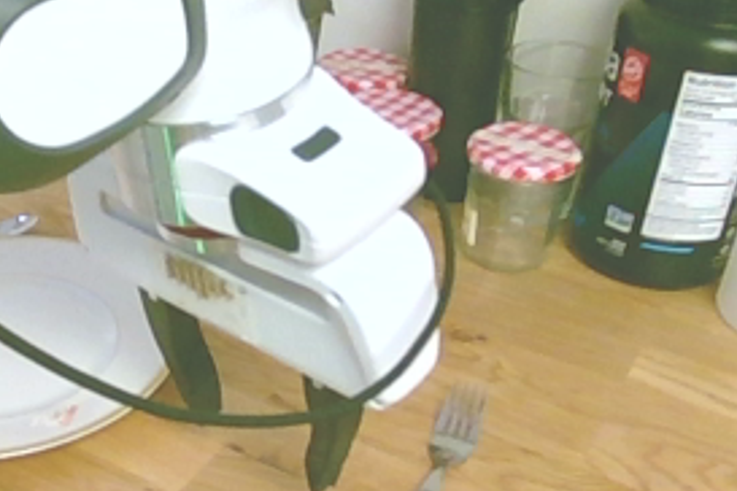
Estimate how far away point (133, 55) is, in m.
0.319
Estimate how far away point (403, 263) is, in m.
0.402
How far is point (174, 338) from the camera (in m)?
0.543
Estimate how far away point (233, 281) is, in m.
0.458
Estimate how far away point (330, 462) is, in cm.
50.8
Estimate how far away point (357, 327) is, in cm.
40.3
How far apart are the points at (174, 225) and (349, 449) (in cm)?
14.9
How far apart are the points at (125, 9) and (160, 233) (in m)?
0.177
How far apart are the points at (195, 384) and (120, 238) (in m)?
0.094
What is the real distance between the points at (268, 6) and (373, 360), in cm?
13.5
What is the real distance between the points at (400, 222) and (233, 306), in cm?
9.3
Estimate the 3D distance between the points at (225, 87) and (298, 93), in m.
0.032
